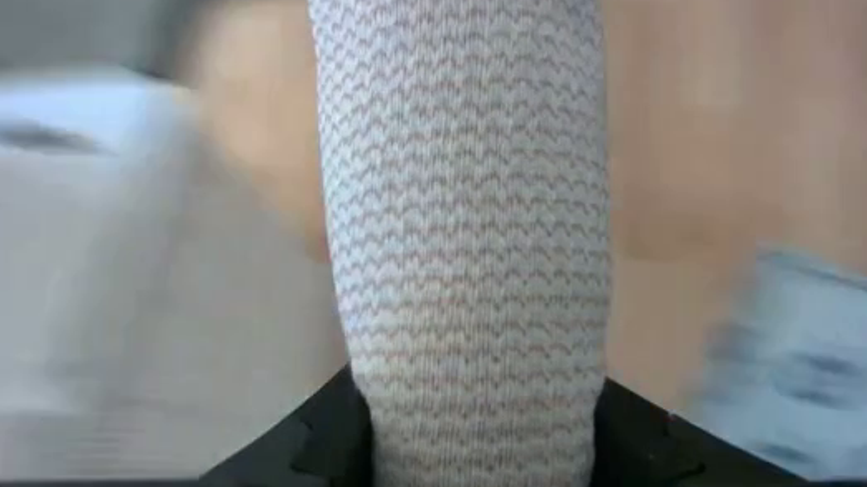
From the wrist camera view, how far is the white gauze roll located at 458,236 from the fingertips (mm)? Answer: Something like 45 millimeters.
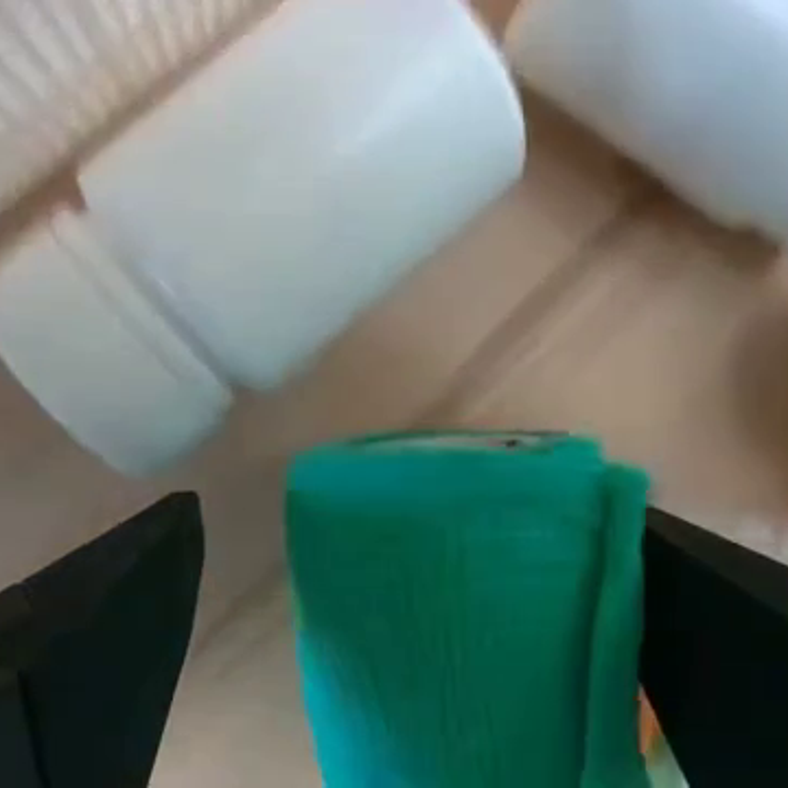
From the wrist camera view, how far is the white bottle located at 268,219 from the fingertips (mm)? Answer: Something like 50 millimeters.
